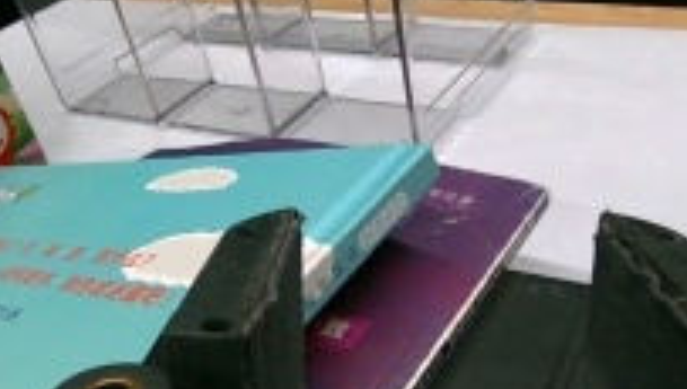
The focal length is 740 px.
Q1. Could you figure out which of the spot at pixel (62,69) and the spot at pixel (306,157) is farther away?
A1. The spot at pixel (62,69).

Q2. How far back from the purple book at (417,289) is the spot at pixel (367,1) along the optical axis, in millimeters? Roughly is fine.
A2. Approx. 235 millimetres.

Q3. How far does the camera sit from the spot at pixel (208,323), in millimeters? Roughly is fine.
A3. Approx. 77 millimetres.

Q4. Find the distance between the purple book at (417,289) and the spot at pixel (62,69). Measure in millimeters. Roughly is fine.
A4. Approx. 316 millimetres.

